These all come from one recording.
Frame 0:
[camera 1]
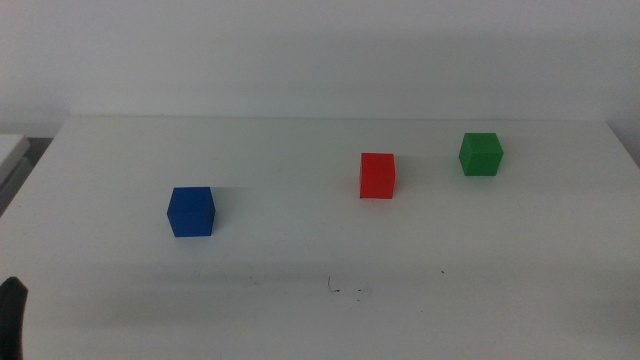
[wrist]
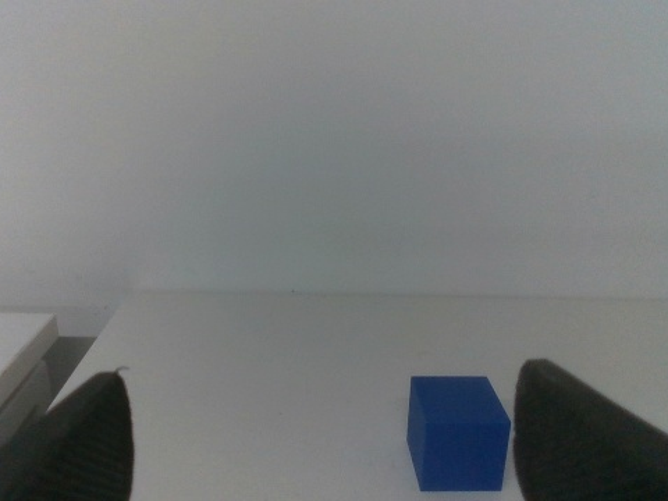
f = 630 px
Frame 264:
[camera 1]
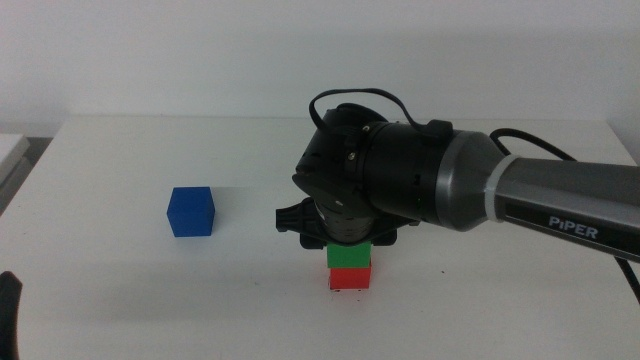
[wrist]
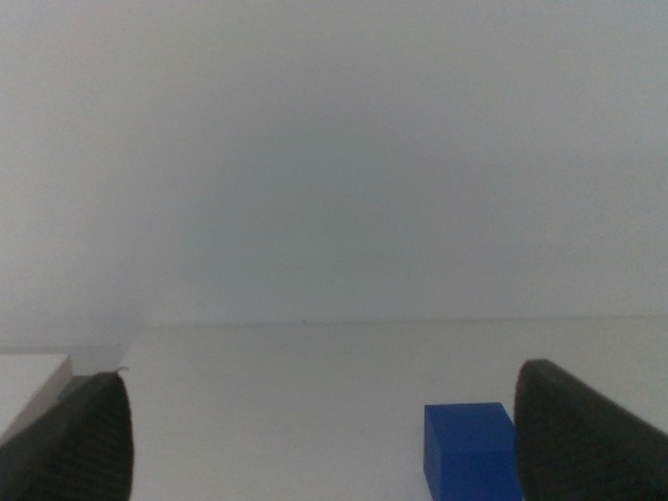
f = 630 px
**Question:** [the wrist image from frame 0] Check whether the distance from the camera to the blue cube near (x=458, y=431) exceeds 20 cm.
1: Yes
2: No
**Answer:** 1

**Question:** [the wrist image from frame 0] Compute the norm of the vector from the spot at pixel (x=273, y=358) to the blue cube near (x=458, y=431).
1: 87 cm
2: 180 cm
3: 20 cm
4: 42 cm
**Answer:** 3

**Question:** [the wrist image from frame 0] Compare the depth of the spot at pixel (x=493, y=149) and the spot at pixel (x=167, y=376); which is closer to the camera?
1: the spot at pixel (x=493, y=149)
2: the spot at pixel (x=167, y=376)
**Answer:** 2

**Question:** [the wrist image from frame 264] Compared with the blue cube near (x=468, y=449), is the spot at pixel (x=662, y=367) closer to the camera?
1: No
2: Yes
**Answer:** 1

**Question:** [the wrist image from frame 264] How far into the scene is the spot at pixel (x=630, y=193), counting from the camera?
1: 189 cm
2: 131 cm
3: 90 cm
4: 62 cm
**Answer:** 4

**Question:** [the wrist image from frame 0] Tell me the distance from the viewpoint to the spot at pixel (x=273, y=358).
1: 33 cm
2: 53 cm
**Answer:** 2

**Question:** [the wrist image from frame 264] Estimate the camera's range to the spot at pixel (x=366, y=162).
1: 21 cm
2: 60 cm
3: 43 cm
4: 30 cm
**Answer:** 2

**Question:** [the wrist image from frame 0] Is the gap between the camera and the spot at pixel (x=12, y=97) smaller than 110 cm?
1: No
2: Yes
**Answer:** 2

